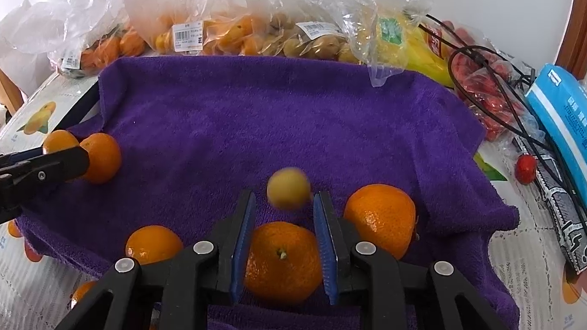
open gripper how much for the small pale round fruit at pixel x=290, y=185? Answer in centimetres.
2.5cm
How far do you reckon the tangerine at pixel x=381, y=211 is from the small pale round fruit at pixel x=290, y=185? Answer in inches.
2.1in
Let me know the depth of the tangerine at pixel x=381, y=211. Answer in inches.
4.5in
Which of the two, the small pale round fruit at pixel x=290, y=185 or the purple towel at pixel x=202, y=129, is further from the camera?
the purple towel
